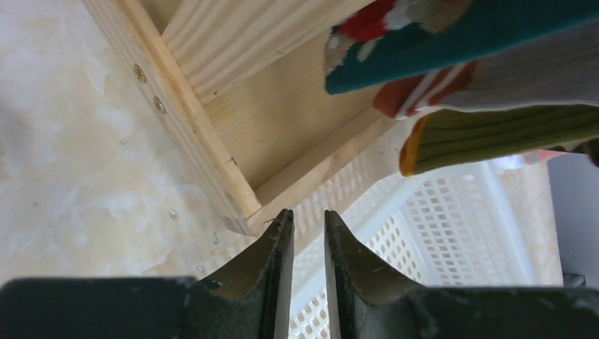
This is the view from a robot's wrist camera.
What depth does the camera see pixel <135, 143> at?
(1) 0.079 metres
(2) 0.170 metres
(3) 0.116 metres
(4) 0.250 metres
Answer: (4)
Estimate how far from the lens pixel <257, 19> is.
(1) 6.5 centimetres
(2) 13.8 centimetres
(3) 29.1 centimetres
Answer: (2)
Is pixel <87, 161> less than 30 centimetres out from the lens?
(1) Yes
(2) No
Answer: (1)
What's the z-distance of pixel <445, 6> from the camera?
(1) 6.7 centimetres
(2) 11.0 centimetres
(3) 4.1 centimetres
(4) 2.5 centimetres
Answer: (2)
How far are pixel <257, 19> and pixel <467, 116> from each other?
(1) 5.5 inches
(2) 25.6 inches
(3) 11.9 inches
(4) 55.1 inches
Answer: (1)
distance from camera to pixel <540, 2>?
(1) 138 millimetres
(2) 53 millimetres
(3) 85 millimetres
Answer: (3)
